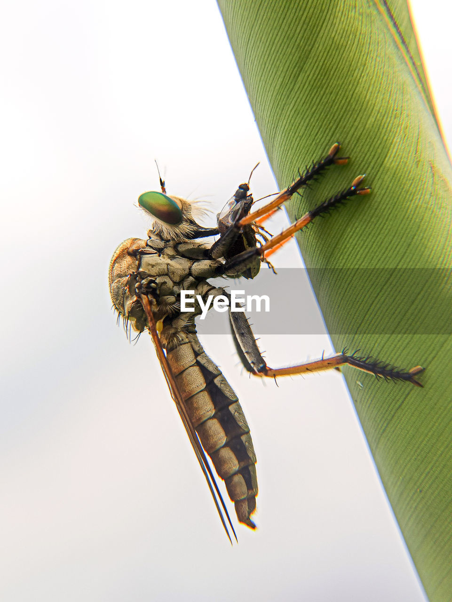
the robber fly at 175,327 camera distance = 33 mm
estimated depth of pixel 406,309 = 21 mm
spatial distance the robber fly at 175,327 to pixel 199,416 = 5 mm
